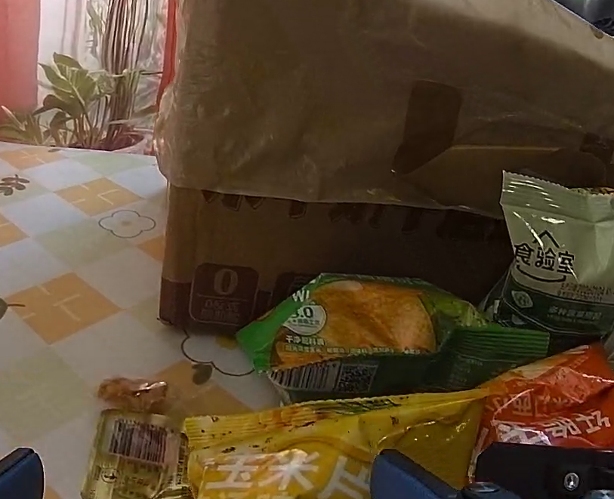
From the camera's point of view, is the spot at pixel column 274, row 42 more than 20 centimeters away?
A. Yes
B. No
A
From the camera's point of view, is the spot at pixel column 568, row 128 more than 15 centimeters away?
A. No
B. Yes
B
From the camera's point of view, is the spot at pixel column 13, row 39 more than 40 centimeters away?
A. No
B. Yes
B
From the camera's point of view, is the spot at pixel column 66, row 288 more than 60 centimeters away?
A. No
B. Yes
A
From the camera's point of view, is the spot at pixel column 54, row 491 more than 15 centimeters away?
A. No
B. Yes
B
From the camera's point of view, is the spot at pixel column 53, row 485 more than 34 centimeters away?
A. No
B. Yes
A
